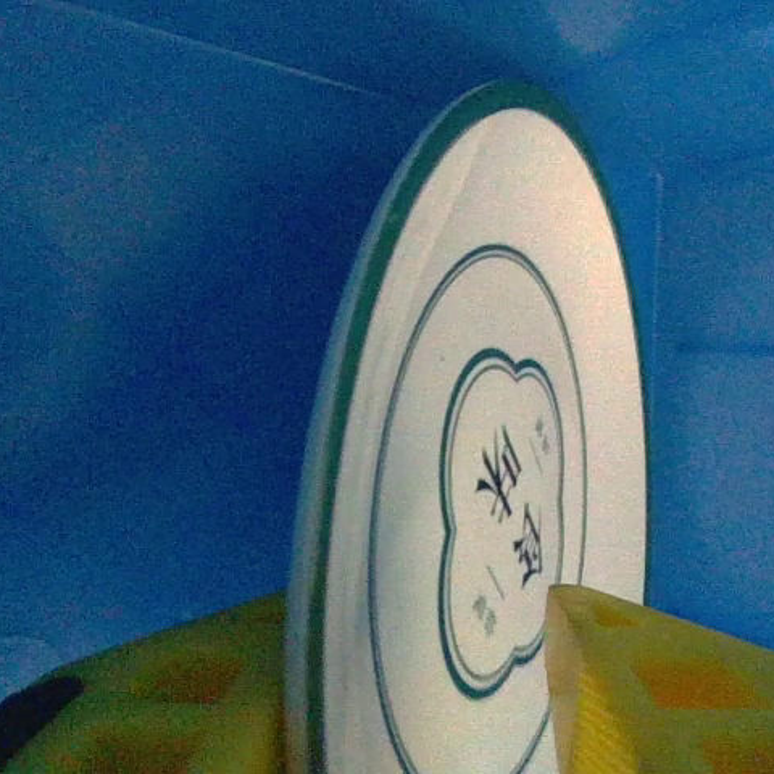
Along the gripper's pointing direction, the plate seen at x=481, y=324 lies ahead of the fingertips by 1.6 in.
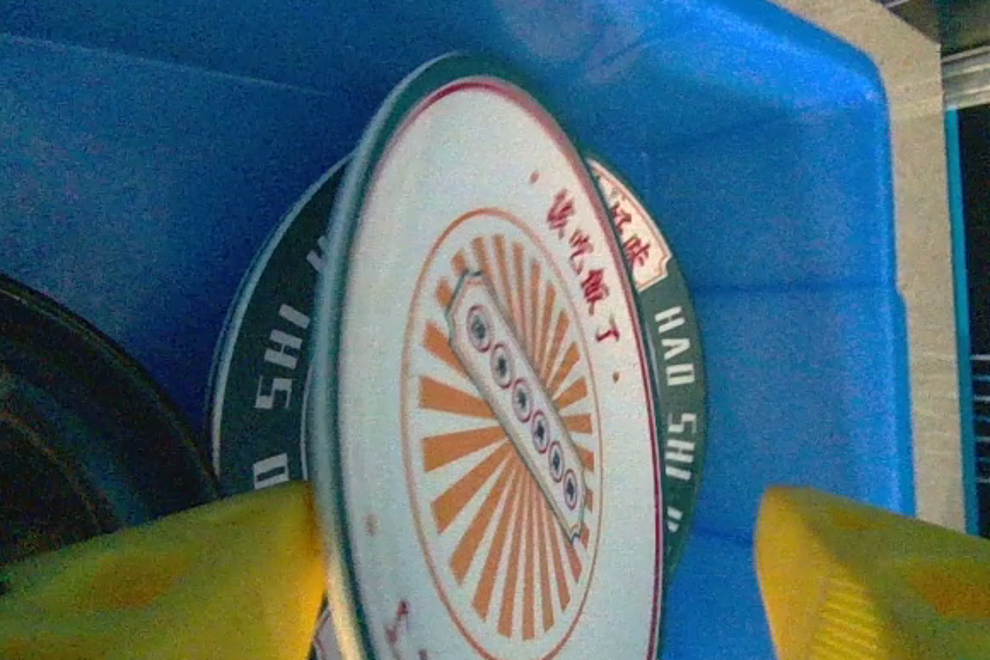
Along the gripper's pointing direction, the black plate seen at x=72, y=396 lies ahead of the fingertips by 1.2 in.
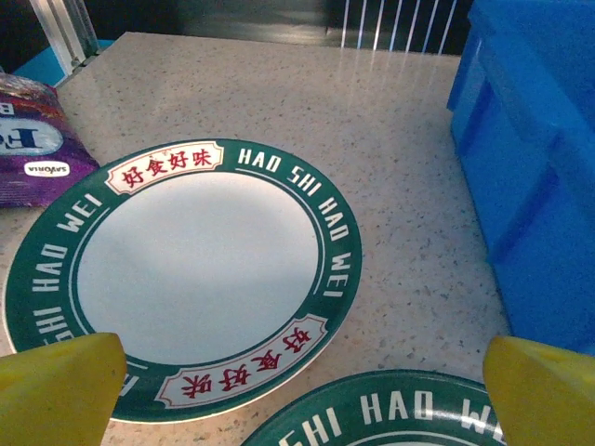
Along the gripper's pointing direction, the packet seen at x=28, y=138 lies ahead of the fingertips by 6.1 in.
